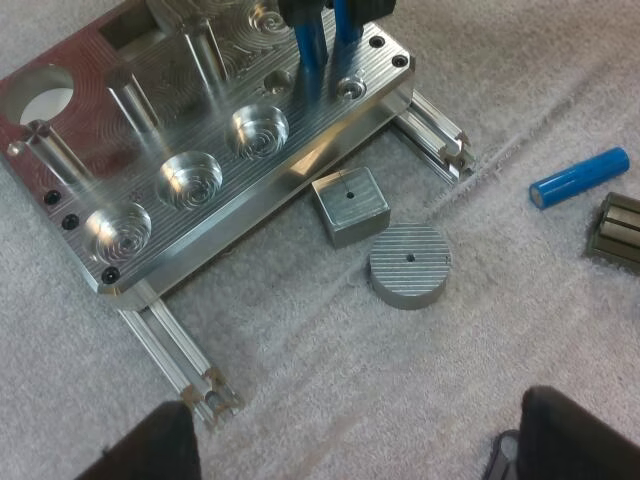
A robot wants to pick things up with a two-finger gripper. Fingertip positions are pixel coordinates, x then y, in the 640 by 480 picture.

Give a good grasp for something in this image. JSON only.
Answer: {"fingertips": [[33, 181], [88, 139]]}

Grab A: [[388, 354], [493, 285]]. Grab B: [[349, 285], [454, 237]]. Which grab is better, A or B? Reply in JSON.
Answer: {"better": "B", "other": "slips"}

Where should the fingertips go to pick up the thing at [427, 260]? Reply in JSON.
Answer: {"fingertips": [[353, 265], [464, 278]]}

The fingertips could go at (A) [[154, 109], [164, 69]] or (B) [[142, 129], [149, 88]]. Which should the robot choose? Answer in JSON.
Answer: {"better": "B", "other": "finger_hits_object"}

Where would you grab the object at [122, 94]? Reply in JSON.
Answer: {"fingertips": [[109, 124], [165, 94]]}

